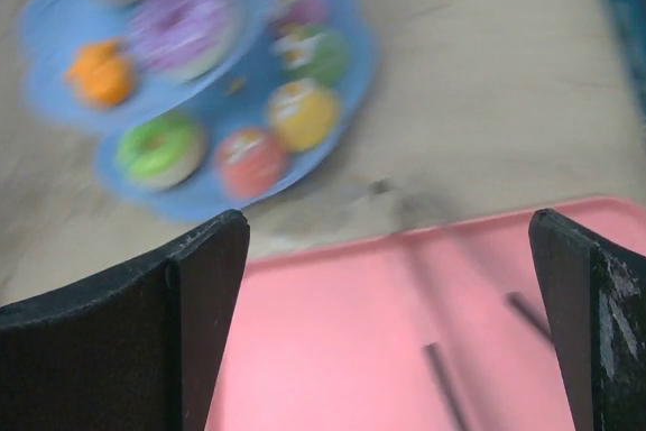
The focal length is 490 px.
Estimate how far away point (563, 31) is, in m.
0.378
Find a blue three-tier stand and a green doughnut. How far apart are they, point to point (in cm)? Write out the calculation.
Blue three-tier stand: pixel (65, 20), depth ≈ 35.1 cm
Green doughnut: pixel (158, 141), depth ≈ 38.1 cm
Offset across the image ≈ 10.2 cm
Depth offset = 38.1 - 35.1 = 3.0 cm
Straight-line distance = √(offset across the image² + depth offset²) = √(10.2² + 3.0²) = 10.6 cm
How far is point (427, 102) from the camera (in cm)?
38.1
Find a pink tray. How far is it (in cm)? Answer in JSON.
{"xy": [323, 372], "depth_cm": 31.6}
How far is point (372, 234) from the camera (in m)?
0.348
